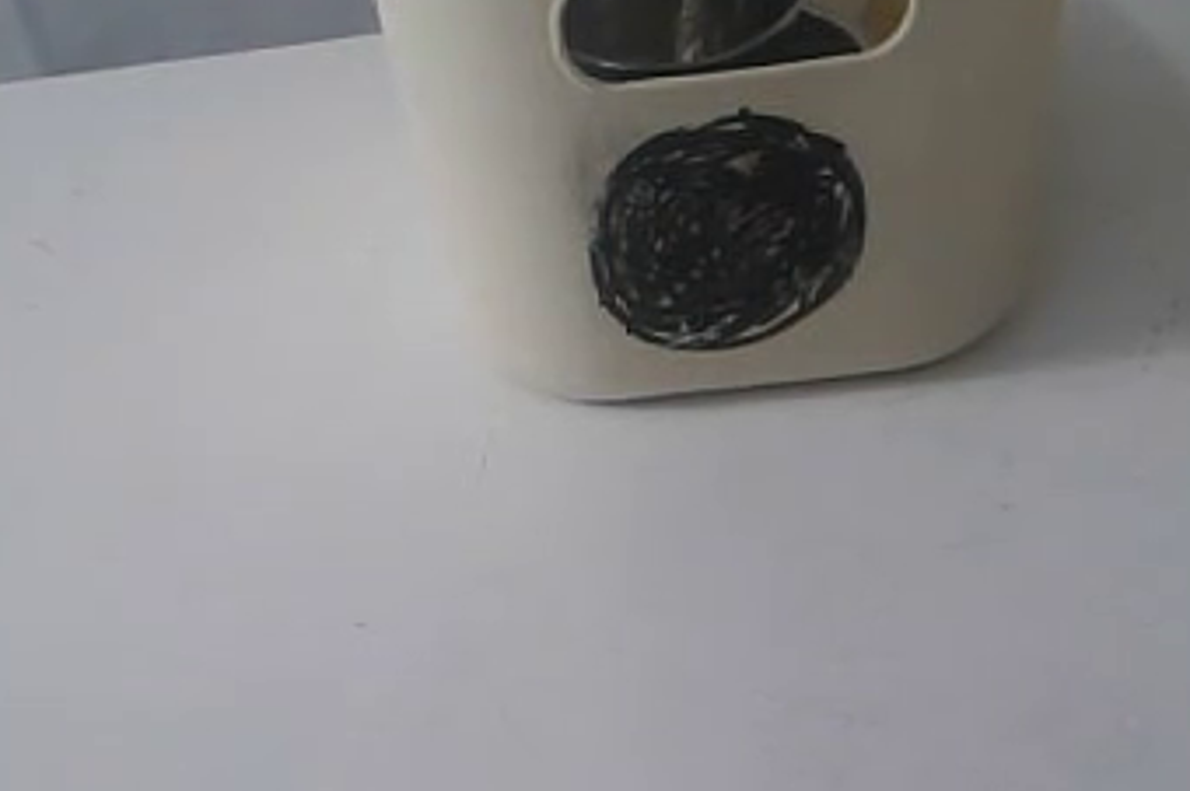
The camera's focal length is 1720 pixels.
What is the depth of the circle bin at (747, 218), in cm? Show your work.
Real span ≈ 15.3 cm
Edge pixels: (400, 91), (1048, 91)
Span in the image = 1048 - 400 = 648 px
Depth = focal length * real span / span in the image = 1720 * 15.3 / 648 = 40.6 cm
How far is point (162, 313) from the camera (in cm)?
52.7
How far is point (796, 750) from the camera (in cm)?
34.5
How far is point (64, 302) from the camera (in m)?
0.539
